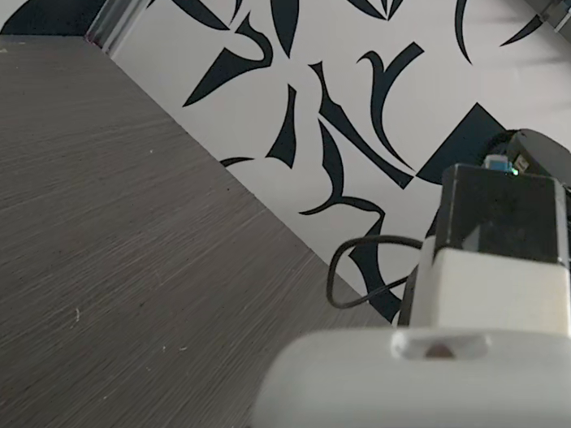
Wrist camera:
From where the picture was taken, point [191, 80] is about 33.8 inches away.
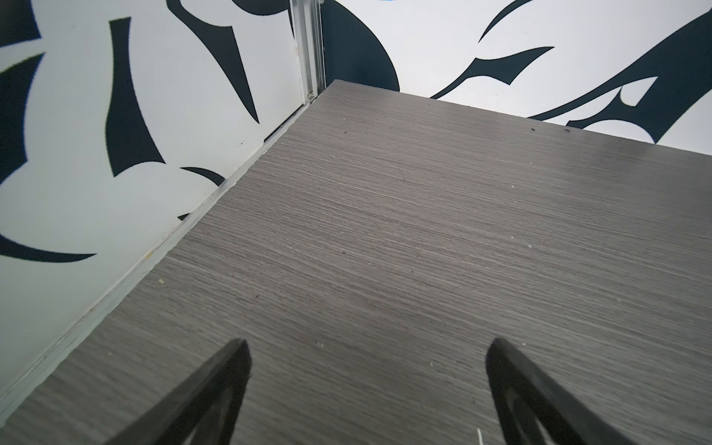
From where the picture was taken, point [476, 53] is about 14.7 inches away.
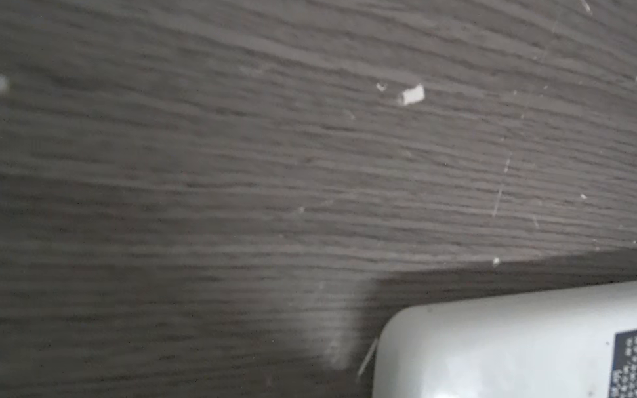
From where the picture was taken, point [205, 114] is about 3.3 inches away.
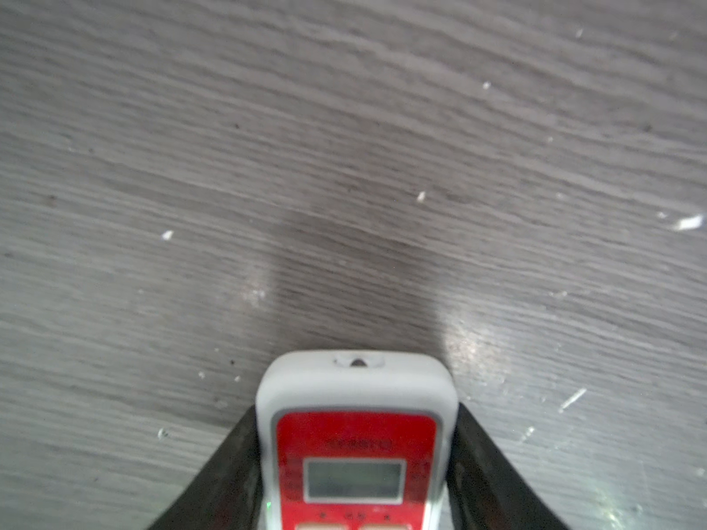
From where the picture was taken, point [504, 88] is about 2.7 inches away.
